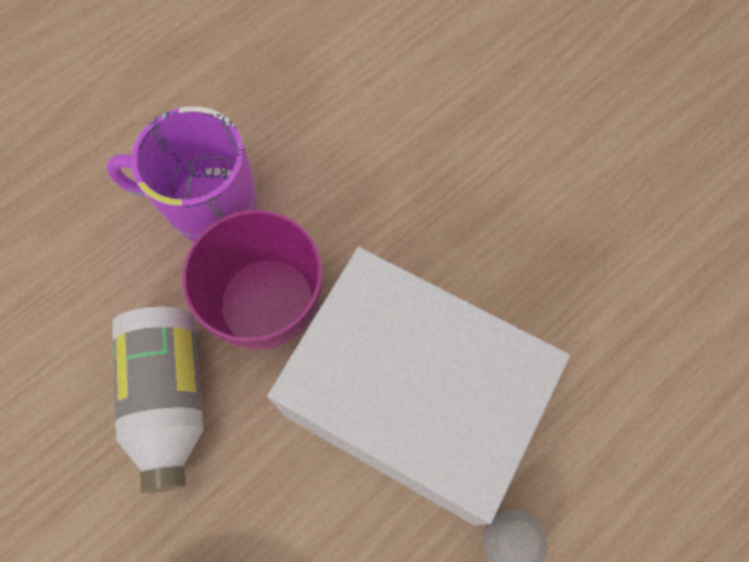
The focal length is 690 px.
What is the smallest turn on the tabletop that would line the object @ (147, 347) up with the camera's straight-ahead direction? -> About 7°.
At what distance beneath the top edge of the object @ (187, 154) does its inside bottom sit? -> About 7.8 centimeters.
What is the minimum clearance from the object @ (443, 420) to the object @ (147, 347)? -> About 5.6 centimeters.
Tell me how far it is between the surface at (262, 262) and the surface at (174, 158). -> About 10.9 centimeters.
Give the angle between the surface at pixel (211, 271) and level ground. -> About 78°.
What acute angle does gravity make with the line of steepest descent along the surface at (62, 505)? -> About 90°.
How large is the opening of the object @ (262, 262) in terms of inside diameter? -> About 9.4 centimeters.
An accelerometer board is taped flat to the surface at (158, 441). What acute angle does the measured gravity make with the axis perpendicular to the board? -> About 36°.
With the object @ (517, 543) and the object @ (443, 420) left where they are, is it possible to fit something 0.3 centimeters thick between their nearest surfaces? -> Yes.
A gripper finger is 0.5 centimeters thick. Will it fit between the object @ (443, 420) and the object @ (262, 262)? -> Yes.
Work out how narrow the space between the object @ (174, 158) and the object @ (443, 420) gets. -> About 10.4 centimeters.
